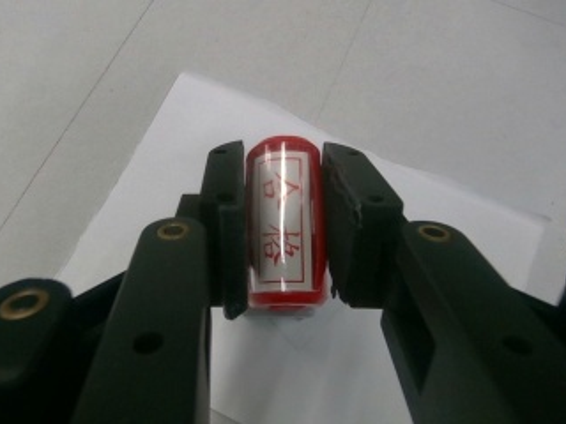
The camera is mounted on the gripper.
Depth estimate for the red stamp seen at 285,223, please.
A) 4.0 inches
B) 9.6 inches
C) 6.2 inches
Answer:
A) 4.0 inches
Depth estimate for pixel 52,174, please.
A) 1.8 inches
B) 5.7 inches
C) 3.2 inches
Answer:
B) 5.7 inches
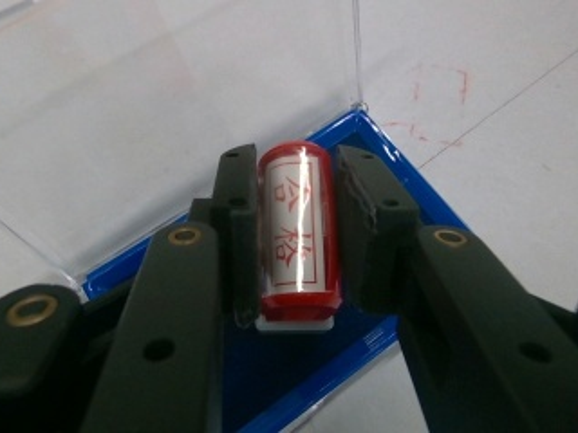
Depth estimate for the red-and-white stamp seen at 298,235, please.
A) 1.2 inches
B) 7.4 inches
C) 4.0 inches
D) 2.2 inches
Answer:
C) 4.0 inches
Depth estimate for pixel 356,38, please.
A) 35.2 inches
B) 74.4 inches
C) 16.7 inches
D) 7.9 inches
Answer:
D) 7.9 inches
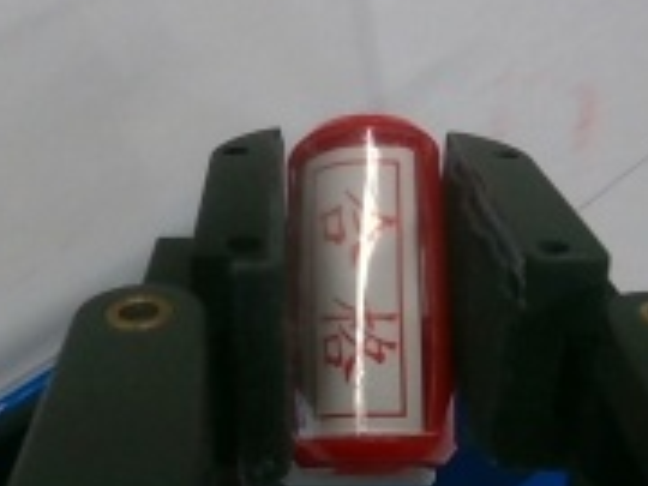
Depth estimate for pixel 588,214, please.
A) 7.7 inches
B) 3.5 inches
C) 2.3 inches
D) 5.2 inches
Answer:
A) 7.7 inches
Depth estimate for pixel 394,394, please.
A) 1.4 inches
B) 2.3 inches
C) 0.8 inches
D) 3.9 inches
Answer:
D) 3.9 inches
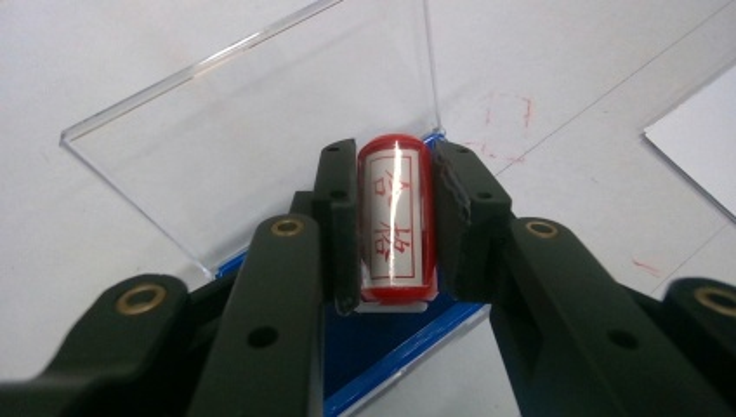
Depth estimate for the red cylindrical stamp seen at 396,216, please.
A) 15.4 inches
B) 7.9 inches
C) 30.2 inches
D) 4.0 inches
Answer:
D) 4.0 inches
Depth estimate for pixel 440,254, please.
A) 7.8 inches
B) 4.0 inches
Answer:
B) 4.0 inches
